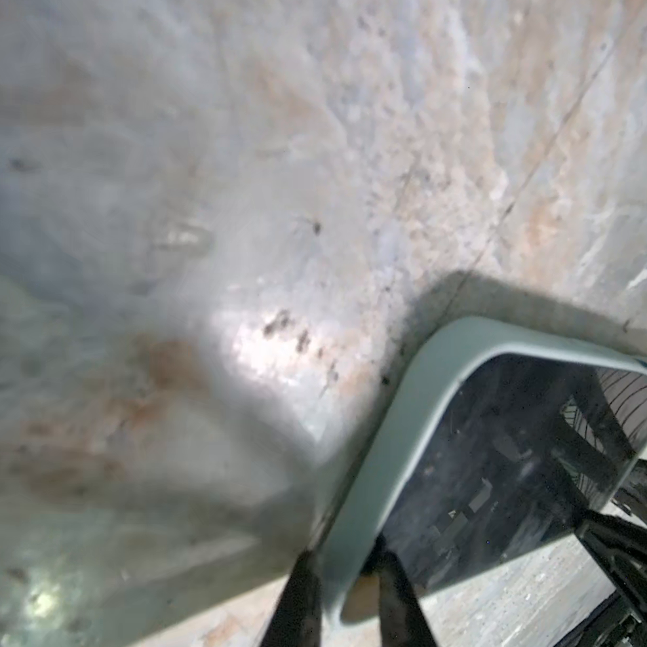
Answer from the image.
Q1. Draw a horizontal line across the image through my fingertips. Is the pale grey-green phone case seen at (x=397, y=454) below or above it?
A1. above

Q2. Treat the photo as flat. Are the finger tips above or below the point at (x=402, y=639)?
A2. above

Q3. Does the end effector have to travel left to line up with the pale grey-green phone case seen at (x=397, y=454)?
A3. no

